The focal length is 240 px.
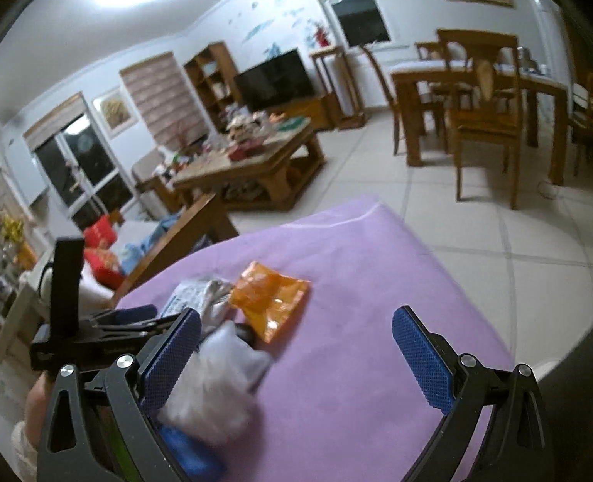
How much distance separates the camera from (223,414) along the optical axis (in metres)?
0.139

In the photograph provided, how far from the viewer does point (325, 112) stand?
285.0cm

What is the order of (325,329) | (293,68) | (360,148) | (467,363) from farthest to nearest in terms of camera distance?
1. (293,68)
2. (360,148)
3. (325,329)
4. (467,363)

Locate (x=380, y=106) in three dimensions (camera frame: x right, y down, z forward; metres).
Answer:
(1.170, -1.880, 2.812)

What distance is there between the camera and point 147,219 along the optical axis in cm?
303.8

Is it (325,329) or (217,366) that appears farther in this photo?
(325,329)

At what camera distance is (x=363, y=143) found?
230.3 centimetres

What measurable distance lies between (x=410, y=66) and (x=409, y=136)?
561mm

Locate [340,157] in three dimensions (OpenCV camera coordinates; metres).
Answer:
(0.424, -0.812, 2.206)

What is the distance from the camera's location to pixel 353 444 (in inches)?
4.60

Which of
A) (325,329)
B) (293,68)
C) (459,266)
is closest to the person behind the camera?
(325,329)

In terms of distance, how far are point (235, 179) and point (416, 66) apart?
1654mm

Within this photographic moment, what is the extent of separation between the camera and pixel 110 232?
82.21 inches

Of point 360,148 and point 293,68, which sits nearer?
point 360,148

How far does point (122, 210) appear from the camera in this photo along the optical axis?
2881 millimetres

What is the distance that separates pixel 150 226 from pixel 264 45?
3.285 metres

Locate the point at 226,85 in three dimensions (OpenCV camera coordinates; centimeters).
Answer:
(-122.4, -274.8, 344.9)

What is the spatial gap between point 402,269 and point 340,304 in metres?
0.067

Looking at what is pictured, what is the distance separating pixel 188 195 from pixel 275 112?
1.824m

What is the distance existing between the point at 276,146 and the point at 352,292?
1.652 meters

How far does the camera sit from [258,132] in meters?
1.914

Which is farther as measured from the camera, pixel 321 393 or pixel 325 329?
pixel 325 329

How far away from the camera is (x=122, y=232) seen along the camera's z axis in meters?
2.079
